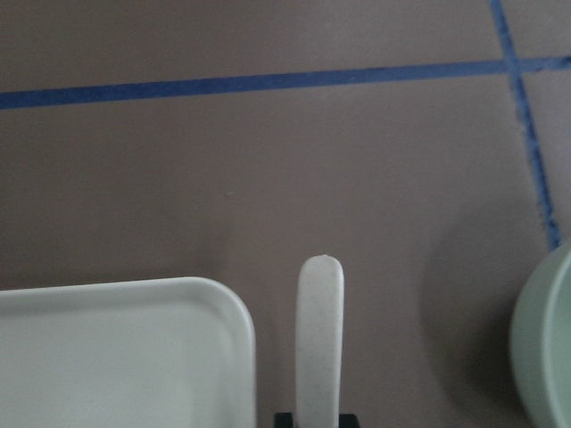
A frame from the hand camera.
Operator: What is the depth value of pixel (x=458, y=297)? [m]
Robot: 0.242
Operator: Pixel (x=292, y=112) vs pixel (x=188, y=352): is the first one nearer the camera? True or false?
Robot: false
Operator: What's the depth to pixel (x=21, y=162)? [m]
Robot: 0.220
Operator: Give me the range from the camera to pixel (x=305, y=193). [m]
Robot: 0.240
